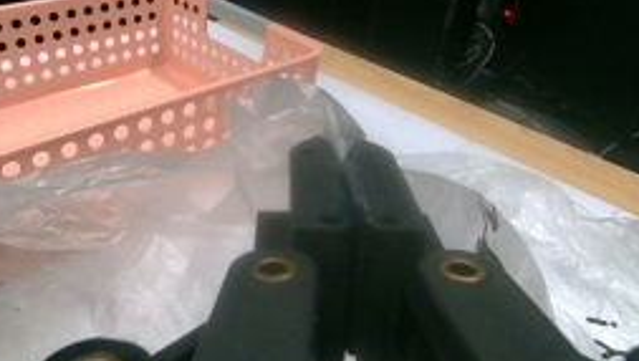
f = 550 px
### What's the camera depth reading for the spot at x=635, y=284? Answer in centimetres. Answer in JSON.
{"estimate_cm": 32.3}

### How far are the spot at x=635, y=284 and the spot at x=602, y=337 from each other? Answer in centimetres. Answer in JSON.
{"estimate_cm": 5.0}

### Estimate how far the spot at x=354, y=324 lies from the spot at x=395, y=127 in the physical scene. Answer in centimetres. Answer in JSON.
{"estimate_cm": 39.6}

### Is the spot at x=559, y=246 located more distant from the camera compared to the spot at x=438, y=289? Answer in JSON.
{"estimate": true}

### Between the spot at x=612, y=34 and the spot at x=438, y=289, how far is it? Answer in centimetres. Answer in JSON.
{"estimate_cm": 187.0}

